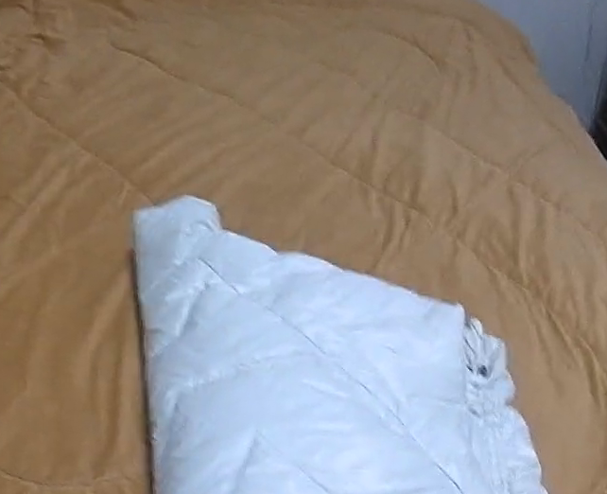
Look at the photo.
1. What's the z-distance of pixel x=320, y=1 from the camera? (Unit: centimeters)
147.3cm.
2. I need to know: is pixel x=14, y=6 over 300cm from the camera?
No.
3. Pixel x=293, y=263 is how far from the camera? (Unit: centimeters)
51.9cm.
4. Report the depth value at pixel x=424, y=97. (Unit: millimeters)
1156mm.
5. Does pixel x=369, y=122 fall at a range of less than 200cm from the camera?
Yes.
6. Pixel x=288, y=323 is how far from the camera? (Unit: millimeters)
459mm.
